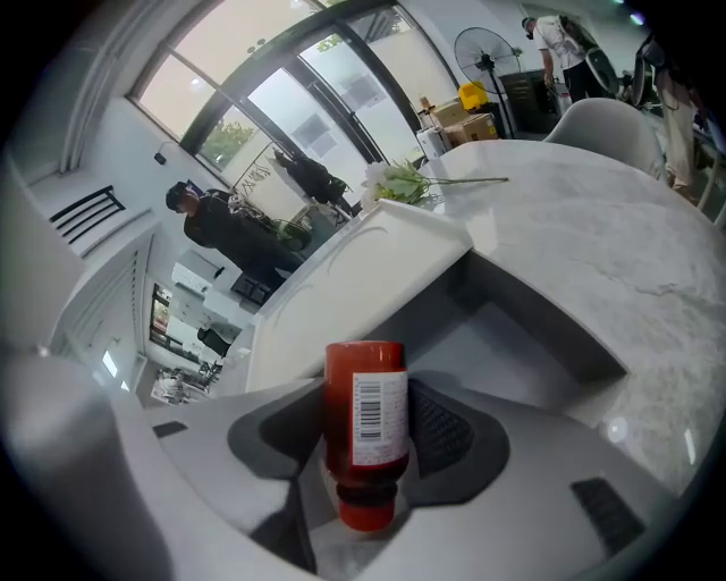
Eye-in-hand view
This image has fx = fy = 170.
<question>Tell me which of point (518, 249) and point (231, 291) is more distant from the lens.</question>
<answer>point (231, 291)</answer>
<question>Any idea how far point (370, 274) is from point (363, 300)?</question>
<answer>25 millimeters</answer>
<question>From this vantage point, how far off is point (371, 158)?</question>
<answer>1985 millimeters</answer>
